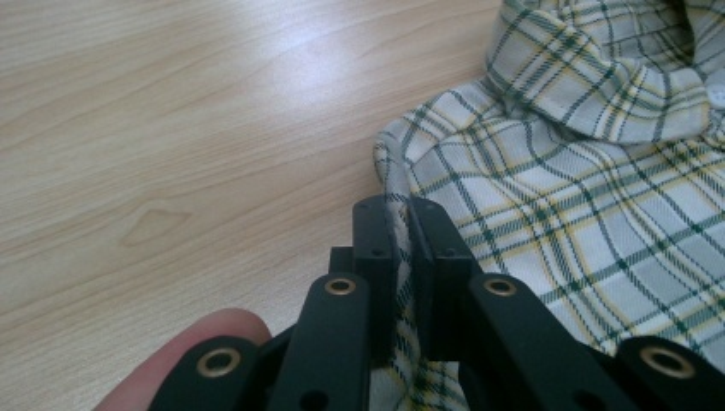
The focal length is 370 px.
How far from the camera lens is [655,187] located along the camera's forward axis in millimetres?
111

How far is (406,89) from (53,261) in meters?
0.133

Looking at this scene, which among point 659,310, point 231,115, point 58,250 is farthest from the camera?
point 231,115

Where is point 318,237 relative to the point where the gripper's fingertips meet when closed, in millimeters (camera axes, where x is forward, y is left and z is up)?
(2, 23, -2)

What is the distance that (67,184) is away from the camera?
0.410 ft

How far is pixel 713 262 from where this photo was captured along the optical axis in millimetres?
97

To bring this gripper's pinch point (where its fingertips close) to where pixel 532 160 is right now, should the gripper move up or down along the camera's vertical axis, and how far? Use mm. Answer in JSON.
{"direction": "up", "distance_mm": 22}

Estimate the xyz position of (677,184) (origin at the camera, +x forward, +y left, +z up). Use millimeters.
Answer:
(112, -96, 7)

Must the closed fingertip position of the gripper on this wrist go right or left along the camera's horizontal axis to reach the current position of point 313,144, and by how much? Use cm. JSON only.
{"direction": "left", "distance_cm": 2.7}

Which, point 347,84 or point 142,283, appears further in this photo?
point 347,84

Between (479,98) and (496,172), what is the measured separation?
1.49 inches

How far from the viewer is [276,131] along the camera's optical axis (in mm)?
138

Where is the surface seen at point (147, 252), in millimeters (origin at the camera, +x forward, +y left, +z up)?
(112, 65, -14)

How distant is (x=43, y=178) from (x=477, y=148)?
0.147m

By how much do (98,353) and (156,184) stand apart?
5.4 centimetres

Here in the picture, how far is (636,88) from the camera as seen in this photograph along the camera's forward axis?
0.127 m

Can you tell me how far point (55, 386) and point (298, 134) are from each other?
0.100 m

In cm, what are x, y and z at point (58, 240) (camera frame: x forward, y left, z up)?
(11.5, 9.4, -1.1)

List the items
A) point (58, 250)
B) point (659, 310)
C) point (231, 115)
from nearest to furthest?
point (659, 310), point (58, 250), point (231, 115)

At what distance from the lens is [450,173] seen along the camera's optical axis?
109 millimetres

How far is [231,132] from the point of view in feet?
0.450

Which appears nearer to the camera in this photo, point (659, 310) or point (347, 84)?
point (659, 310)

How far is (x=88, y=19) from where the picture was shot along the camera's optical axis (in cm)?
17.3

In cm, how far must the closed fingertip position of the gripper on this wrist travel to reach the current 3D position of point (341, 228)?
1.7

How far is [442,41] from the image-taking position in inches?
6.52

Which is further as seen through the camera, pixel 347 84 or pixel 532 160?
pixel 347 84

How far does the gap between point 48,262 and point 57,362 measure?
31mm
